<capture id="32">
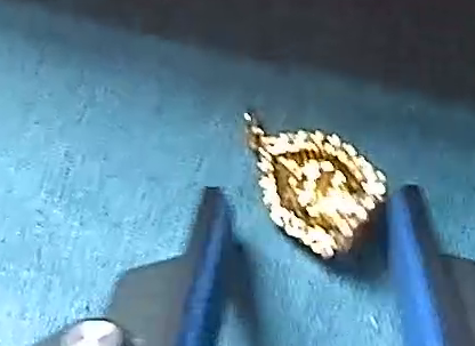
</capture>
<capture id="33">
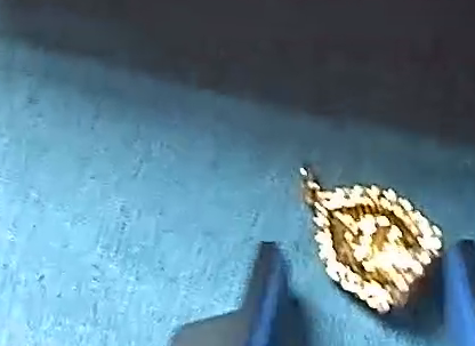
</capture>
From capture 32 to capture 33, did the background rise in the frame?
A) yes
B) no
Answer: B) no
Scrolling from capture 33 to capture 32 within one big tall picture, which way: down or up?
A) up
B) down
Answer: B) down
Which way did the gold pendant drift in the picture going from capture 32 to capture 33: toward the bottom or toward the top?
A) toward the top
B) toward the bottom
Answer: B) toward the bottom
